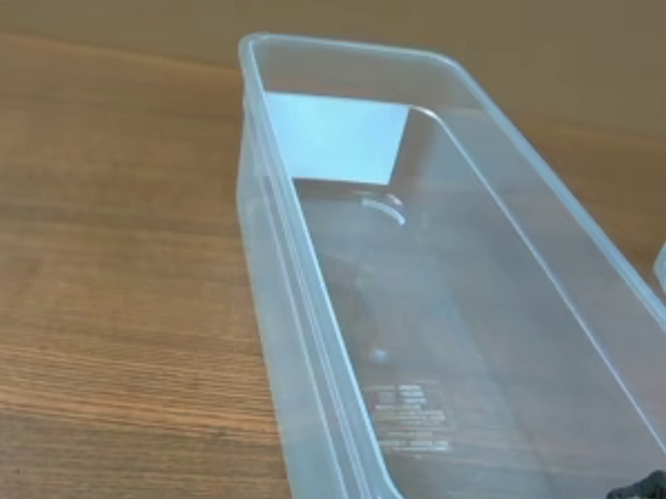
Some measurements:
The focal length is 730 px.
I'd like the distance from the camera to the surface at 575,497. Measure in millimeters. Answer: 313 millimeters.
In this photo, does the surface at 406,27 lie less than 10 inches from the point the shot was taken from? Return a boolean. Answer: False
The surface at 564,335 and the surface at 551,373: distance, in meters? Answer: 0.024 meters.
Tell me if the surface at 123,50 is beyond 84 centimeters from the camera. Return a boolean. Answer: False
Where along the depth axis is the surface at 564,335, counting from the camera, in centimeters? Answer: 32.4 centimeters.
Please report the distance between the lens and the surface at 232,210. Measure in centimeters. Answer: 43.4 centimeters.
